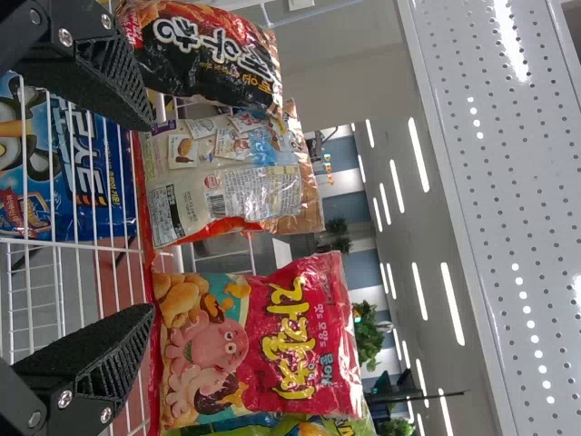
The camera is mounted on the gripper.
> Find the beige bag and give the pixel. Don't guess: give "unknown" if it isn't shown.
(222, 182)
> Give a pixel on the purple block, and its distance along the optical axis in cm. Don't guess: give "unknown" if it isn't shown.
unknown
